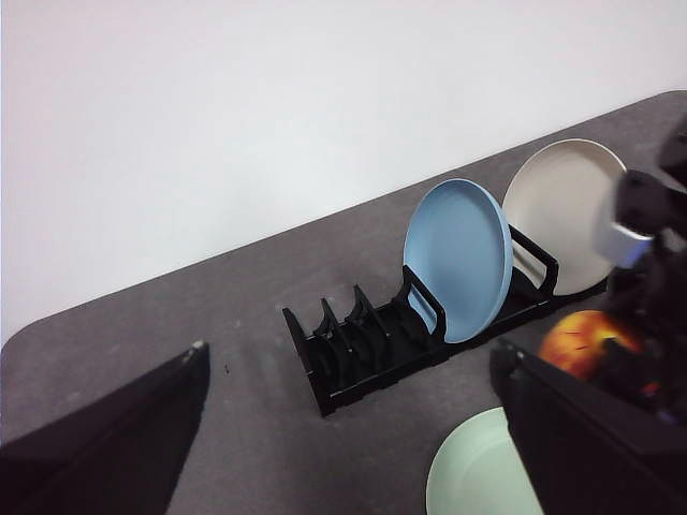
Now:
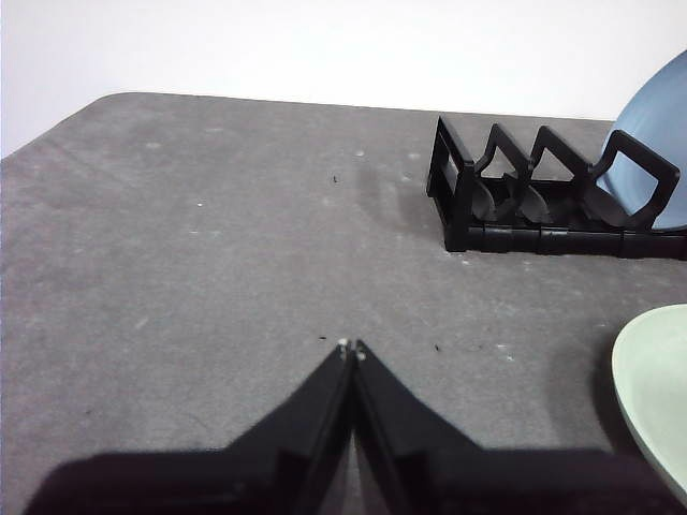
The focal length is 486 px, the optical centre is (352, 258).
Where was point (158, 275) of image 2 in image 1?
out of view
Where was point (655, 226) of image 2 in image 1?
[447, 340]
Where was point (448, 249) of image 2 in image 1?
[323, 415]
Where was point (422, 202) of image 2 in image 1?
[296, 366]
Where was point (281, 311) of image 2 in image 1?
out of view
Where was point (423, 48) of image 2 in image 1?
[252, 195]
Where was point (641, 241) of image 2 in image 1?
[443, 350]
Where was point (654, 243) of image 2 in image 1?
[450, 349]
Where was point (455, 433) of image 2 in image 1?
on the gripper
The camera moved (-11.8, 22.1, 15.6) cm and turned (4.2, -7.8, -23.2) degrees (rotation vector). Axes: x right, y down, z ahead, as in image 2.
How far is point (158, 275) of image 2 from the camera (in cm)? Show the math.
In image 1: out of view, so can't triangulate
Estimated depth ≈ 35.3 cm
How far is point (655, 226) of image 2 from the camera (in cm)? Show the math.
In image 1: (447, 340)
Lens distortion: small
Corrected for the turn = (447, 340) rotated by (-4.2, 7.8, 23.2) degrees = (468, 426)
Shift in y = 426 - 226 = 200 px
Pixels from centre = 426 - 258 = 168 px
Depth = (focal length * move down - pixels from centre * move ahead) / shift = (486 * 22.1 - 168 * 15.6) / 200 = (10740.6 - 2620.8) / 200 = 8119.8 / 200 = 40.6 cm
